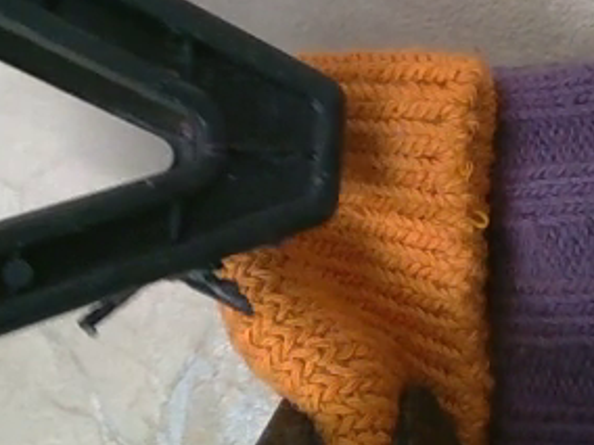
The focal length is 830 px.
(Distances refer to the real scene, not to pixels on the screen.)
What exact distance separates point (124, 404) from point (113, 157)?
50 millimetres

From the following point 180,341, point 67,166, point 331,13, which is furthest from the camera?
point 67,166

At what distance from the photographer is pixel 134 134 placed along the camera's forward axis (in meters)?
0.168

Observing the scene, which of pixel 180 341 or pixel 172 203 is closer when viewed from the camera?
pixel 172 203

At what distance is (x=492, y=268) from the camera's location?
0.093 meters

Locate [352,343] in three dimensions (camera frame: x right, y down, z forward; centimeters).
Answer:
(0.6, 1.2, 8.5)

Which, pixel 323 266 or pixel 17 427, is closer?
pixel 323 266

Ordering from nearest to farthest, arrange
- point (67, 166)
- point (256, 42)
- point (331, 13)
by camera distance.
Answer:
point (256, 42) < point (331, 13) < point (67, 166)

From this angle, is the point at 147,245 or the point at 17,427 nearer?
the point at 147,245

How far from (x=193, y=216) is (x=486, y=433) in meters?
0.040

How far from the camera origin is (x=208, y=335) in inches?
5.88

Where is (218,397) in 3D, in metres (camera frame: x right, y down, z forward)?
(-0.013, 0.030, 0.147)

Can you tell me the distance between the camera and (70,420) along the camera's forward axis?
19.0 cm

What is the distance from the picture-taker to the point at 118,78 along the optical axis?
0.263ft

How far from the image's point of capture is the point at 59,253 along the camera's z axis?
0.271 ft

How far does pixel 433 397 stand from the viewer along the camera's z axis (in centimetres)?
8.4

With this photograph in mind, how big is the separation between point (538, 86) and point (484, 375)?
3.3cm

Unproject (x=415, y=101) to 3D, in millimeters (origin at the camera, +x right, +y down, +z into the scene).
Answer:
(13, -13, 88)

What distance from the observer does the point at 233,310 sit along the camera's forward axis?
0.316 feet

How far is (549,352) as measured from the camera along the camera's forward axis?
89 mm

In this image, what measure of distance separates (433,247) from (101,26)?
41 mm
